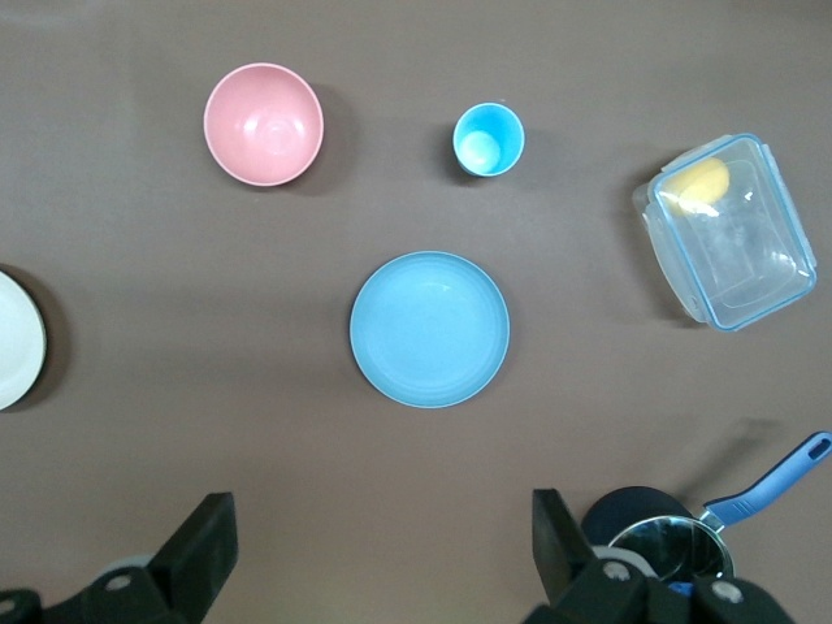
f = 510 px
> Estimate the real-world distance between the pink bowl @ [264, 116] and the blue cup @ [489, 137]. Answer in m.
Approximately 0.27 metres.
> Is the blue plate @ [429, 325] small enough across to fit a 0.3 metres opening? (Y/N)
Y
